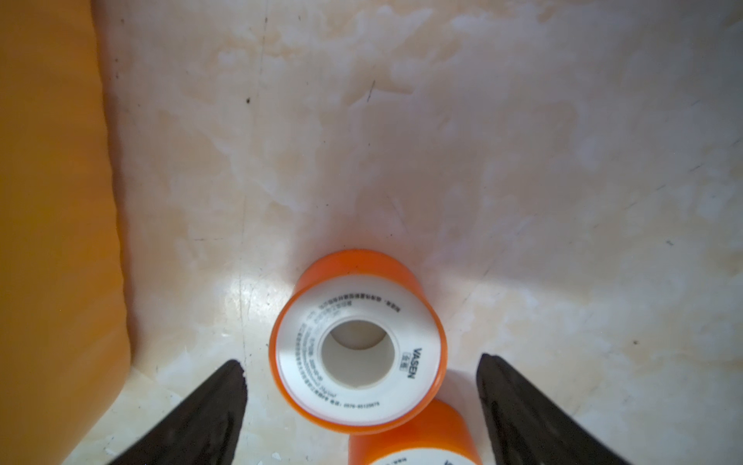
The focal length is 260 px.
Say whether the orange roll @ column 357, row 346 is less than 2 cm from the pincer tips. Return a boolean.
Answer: False
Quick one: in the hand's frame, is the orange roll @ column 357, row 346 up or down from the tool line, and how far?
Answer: Down 2.4 cm.
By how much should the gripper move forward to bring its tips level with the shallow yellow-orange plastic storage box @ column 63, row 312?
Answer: Approx. 0.6 cm.
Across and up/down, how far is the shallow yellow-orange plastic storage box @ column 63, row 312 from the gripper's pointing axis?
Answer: Left 10.7 cm and up 2.1 cm.
